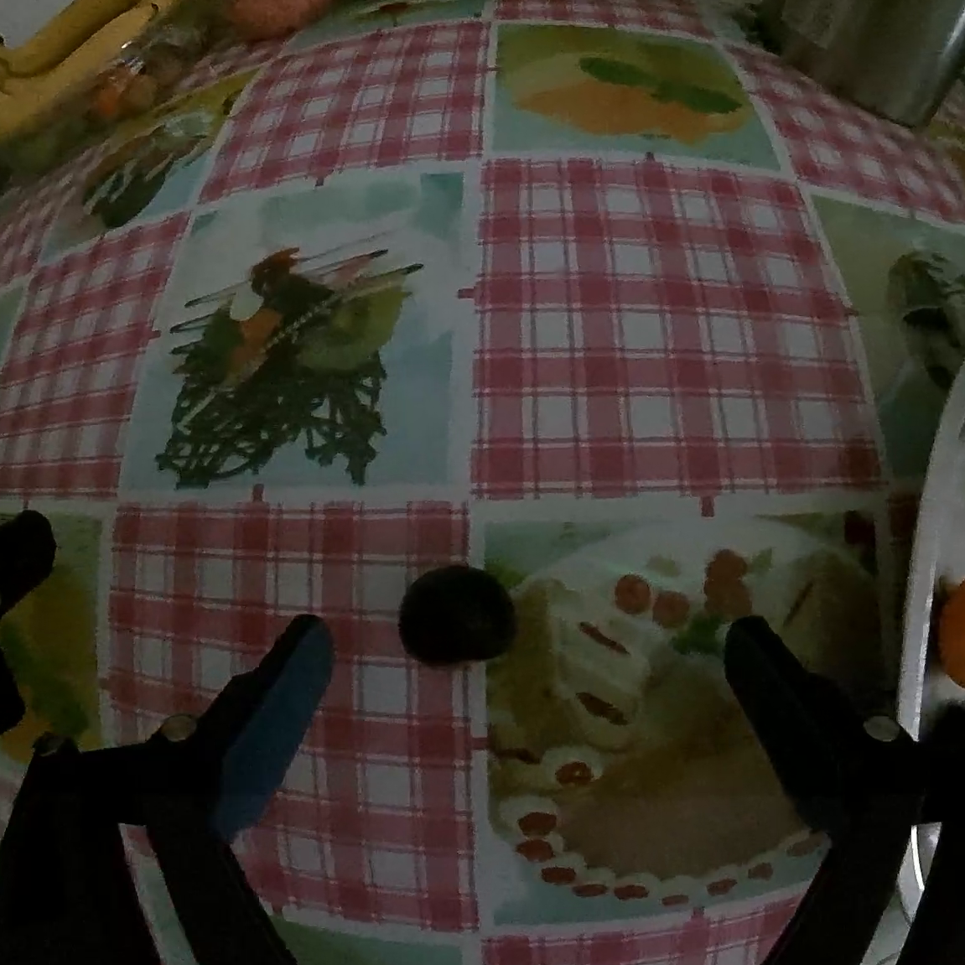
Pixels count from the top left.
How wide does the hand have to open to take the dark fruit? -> 1.0 inches.
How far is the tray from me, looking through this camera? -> 3.8 inches.
